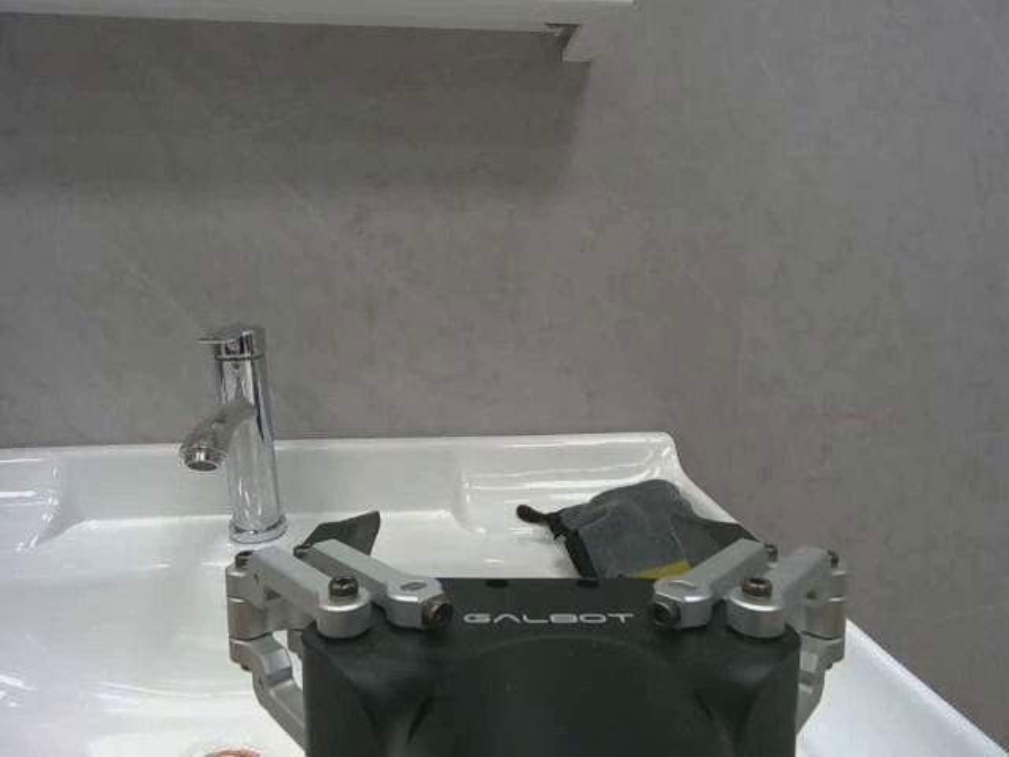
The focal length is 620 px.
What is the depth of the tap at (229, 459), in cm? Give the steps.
Real size ≈ 18.8 cm
Edges: (215, 331), (239, 541)
Apparent size = √((239 - 215)² + (541 - 331)²) = 211 px
Depth = focal length × real size / apparent size = 620 × 18.8 / 211 = 55.2 cm
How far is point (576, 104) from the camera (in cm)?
58.3
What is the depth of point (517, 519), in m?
0.57
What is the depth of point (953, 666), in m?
0.74
